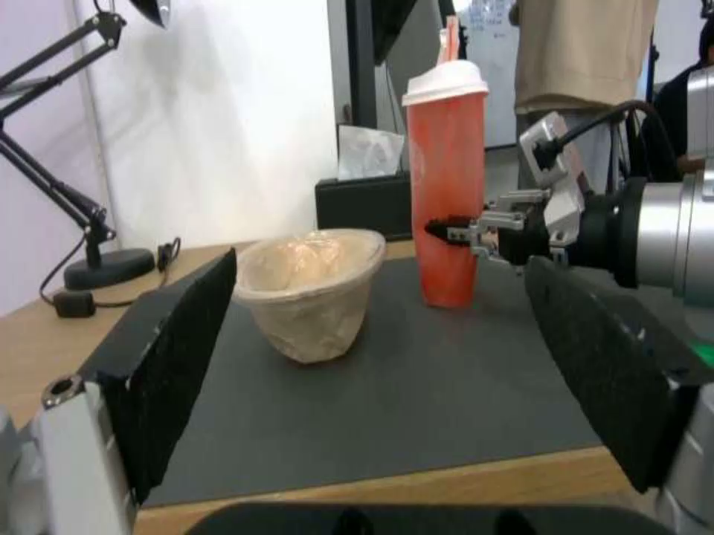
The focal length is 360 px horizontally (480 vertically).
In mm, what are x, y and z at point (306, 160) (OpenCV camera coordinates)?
(-113, -188, 832)

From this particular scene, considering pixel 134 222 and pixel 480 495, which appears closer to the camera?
pixel 480 495

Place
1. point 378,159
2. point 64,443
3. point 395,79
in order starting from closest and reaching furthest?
point 64,443 < point 378,159 < point 395,79

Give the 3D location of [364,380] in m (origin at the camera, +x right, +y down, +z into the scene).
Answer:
(0.007, 0.074, 0.317)

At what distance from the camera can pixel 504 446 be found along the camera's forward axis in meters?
0.242

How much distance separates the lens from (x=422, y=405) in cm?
28.3

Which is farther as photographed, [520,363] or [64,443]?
[520,363]

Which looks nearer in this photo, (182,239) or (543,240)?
(543,240)

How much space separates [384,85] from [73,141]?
2.133 m

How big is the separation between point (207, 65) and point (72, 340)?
0.527 metres

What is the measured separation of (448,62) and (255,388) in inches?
11.77

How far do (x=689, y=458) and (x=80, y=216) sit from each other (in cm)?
82.0

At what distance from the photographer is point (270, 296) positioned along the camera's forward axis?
0.266 metres

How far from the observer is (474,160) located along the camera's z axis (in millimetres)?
374

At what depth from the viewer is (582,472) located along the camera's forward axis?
0.765 feet

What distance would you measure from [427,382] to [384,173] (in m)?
0.466

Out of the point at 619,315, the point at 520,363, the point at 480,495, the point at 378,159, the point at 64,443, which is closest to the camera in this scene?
the point at 64,443

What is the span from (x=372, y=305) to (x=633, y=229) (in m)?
0.265

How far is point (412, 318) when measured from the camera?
407 mm

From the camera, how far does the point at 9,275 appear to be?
32.33 inches

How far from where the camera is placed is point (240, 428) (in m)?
0.281

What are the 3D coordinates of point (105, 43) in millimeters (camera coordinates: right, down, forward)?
(-434, -293, 618)

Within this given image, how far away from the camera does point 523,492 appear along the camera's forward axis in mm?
235
